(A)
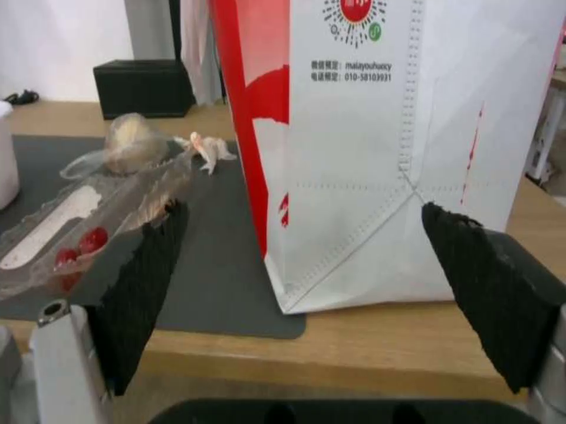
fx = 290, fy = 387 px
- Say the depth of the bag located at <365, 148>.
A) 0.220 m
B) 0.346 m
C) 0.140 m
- A) 0.220 m
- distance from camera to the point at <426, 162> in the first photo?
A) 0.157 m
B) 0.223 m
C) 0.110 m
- B) 0.223 m
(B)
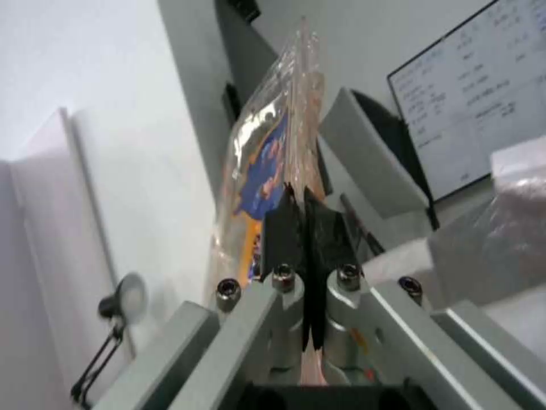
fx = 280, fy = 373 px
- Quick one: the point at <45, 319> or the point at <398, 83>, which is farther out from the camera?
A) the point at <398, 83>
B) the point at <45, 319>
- A) the point at <398, 83>
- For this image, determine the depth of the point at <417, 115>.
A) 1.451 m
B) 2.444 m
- B) 2.444 m
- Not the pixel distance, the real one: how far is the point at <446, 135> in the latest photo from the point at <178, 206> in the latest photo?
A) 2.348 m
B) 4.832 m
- A) 2.348 m
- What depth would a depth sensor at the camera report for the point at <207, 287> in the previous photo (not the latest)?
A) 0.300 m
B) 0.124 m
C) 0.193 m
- A) 0.300 m
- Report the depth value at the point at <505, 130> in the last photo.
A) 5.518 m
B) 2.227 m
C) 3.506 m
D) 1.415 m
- B) 2.227 m
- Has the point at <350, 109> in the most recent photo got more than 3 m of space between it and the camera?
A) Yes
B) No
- B) No
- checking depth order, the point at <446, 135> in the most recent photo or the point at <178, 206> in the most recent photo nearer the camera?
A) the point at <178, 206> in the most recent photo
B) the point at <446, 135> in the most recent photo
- A) the point at <178, 206> in the most recent photo
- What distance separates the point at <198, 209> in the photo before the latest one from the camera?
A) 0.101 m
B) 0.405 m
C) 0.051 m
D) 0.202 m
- B) 0.405 m
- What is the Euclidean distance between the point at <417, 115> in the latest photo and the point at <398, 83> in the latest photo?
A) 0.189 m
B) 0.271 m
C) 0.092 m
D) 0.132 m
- B) 0.271 m
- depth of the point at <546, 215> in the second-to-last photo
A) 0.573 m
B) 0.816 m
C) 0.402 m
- C) 0.402 m
